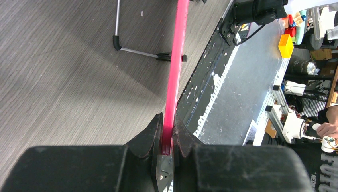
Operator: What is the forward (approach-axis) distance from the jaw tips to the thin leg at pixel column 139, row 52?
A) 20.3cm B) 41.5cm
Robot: A
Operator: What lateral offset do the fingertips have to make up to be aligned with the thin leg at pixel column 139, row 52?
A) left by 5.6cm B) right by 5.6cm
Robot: A
